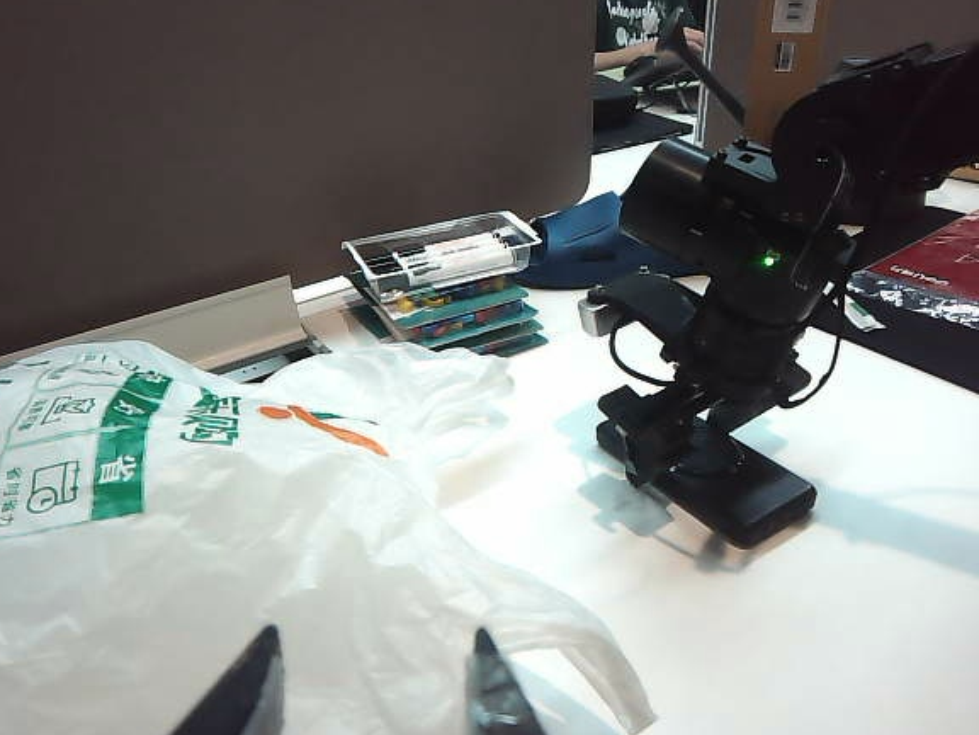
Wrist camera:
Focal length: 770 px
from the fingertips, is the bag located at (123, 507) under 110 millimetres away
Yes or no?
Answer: No.
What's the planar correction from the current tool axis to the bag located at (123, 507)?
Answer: Left 132 millimetres, down 141 millimetres.
